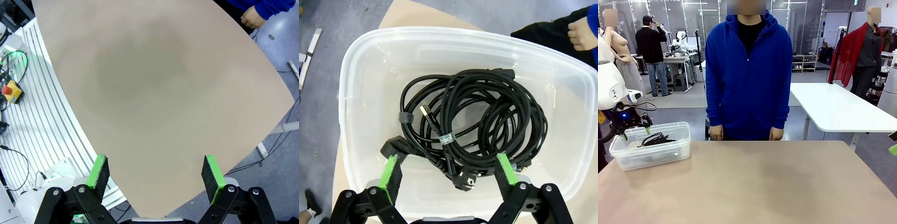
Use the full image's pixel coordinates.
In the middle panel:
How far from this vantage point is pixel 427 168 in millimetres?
283

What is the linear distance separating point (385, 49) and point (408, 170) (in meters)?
0.203

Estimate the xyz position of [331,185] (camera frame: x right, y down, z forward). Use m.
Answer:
(-1.043, 0.631, 1.166)

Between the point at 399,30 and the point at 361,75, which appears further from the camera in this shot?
the point at 361,75

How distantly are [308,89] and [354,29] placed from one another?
606 millimetres

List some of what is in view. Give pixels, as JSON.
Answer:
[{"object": "cables", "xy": [472, 123]}]

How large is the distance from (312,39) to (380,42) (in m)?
1.368

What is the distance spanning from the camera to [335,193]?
275mm

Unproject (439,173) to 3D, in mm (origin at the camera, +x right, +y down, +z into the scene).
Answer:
(-16, 102, 288)

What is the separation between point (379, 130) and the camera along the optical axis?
0.245 m

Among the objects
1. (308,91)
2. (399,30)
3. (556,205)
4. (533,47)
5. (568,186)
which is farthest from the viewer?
(308,91)

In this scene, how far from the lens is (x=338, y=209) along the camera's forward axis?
0.071 metres

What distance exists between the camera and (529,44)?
0.489 ft

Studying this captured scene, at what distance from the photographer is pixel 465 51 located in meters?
0.182

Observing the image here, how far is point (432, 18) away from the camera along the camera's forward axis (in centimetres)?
23.8

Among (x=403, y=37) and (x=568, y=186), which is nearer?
(x=403, y=37)

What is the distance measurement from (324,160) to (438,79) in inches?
56.60

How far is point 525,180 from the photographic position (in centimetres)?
10.2
